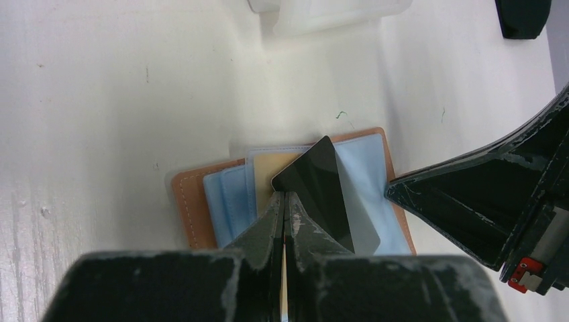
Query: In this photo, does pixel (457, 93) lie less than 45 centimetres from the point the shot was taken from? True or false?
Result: True
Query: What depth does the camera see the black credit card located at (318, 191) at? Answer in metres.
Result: 0.174 metres
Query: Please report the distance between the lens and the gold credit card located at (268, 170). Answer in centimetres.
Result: 15.9 centimetres
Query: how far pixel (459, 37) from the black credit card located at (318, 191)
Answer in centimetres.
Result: 26.2 centimetres
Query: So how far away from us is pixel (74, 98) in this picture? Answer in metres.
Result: 0.119 metres
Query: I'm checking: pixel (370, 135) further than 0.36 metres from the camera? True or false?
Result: False
